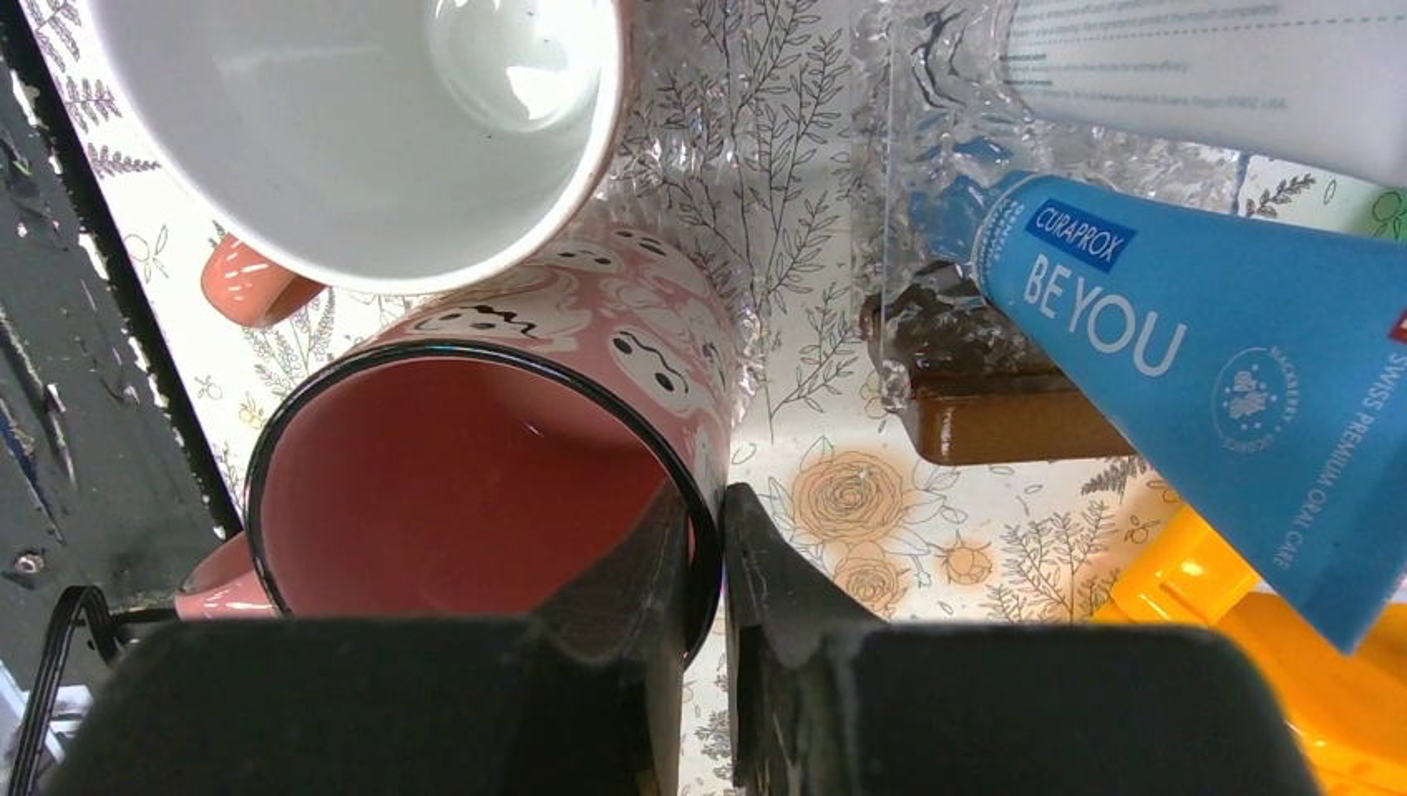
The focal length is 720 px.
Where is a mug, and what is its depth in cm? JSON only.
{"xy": [389, 133], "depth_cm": 15.8}
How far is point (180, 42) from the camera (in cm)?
11.8
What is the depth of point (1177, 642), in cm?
3.3
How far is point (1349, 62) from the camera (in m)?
0.083
